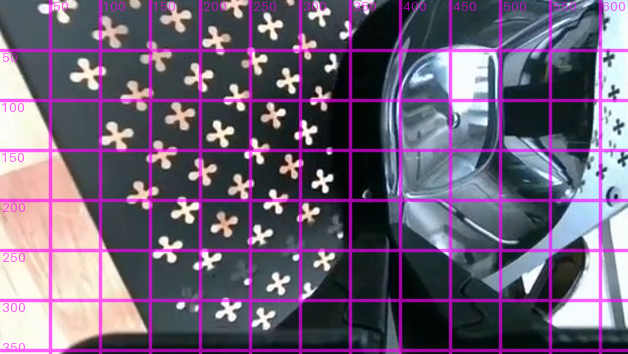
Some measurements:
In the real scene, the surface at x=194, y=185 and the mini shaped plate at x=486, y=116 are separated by 9.9 centimetres, point to point.
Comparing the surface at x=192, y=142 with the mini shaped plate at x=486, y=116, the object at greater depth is the mini shaped plate at x=486, y=116.
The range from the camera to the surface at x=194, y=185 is 11.8 centimetres.
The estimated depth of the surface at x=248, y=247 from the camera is 12.5 centimetres.
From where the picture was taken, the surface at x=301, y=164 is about 12.9 centimetres away.
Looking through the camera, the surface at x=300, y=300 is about 13.4 centimetres away.
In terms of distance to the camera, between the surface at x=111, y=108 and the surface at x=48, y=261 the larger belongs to the surface at x=48, y=261.
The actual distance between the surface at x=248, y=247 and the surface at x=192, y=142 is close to 3.4 centimetres.
